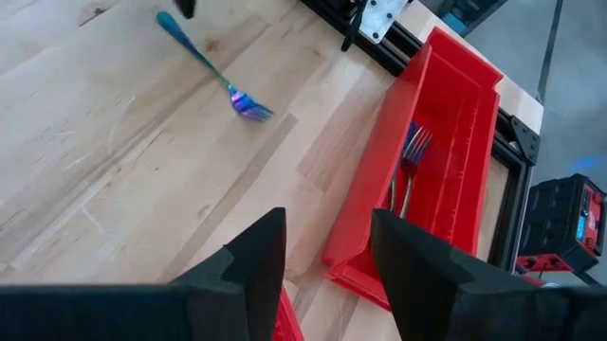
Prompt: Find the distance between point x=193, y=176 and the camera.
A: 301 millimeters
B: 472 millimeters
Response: A

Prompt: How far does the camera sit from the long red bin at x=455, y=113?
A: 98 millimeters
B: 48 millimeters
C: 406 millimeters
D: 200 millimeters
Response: C

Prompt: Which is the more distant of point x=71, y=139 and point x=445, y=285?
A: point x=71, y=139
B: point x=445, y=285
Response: A

